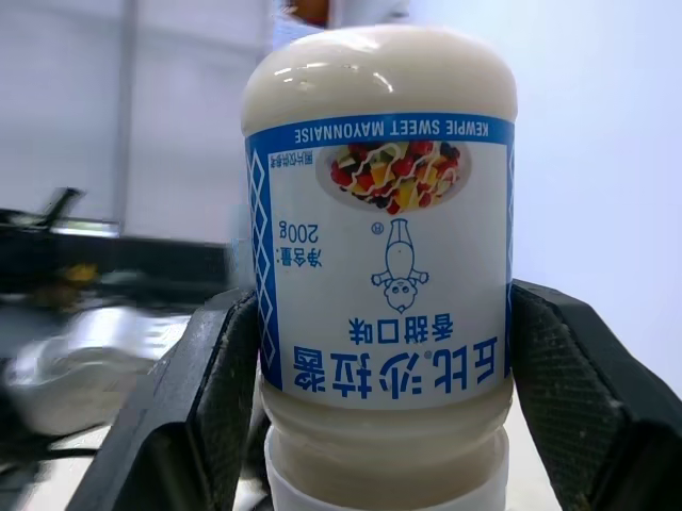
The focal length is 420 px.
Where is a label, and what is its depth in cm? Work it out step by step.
Pixel: (382, 212)
Endpoints: (379, 115), (387, 409)
Apparent size = √((387 − 379)² + (409 − 115)²) = 294 px
Physical size ≈ 5.2 cm
Depth = focal length × physical size ÷ apparent size = 420 × 5.2 ÷ 294 = 7.4 cm
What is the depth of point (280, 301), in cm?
8.2
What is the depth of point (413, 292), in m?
0.075
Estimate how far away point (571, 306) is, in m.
0.079
